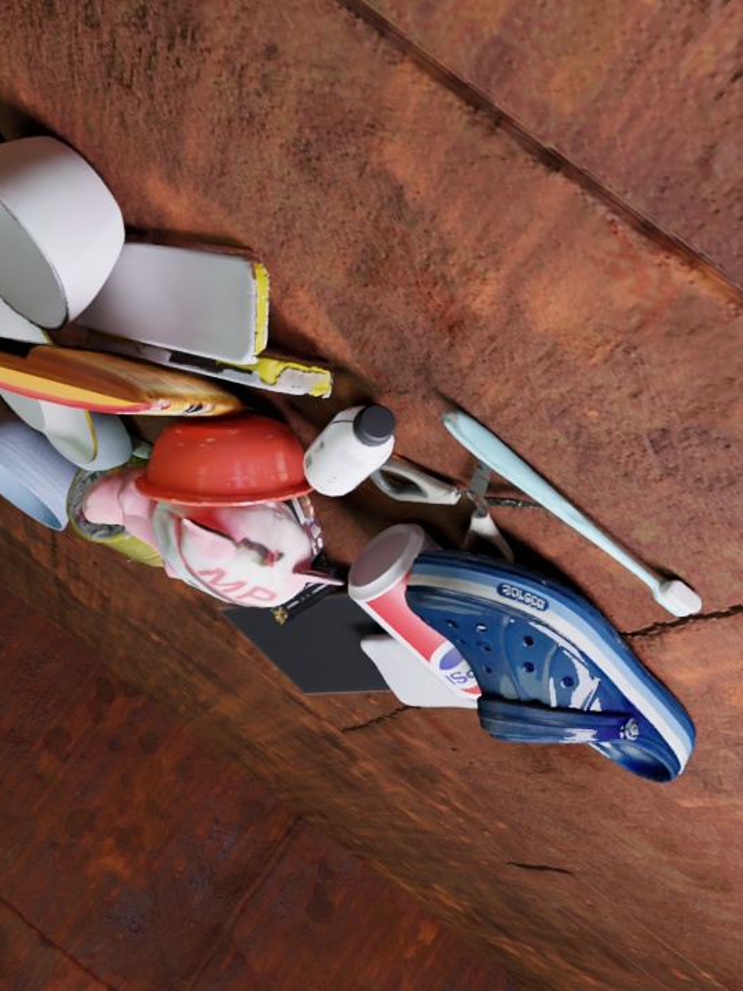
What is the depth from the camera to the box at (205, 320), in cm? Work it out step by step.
Edges: (76, 318), (332, 379)
True size across the line of sight ≈ 16.7 cm
Size in pixels = sqrt((332 - 76)^2 + (379 - 318)^2) = 263 px
Focal length ≈ 1260 px
Depth = focal length * true size / size in pixels = 1260 * 16.7 / 263 = 80.0 cm
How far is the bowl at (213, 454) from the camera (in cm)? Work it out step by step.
Edges: (136, 480), (304, 466)
True size across the line of sight ≈ 11.8 cm
Size in pixels = sqrt((304 - 136)^2 + (480 - 466)^2) = 169 px
Depth = focal length * true size / size in pixels = 1260 * 11.8 / 169 = 88.0 cm
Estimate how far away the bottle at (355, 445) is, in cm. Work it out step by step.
Edges: (309, 484), (391, 411)
True size across the line of sight ≈ 6.9 cm
Size in pixels = sqrt((391 - 309)^2 + (484 - 411)^2) = 110 px
Depth = focal length * true size / size in pixels = 1260 * 6.9 / 110 = 79.0 cm
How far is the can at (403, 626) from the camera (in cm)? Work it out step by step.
Edges: (385, 529), (439, 707)
True size across the line of sight ≈ 13.4 cm
Size in pixels = sqrt((439 - 385)^2 + (707 - 529)^2) = 186 px
Depth = focal length * true size / size in pixels = 1260 * 13.4 / 186 = 90.8 cm
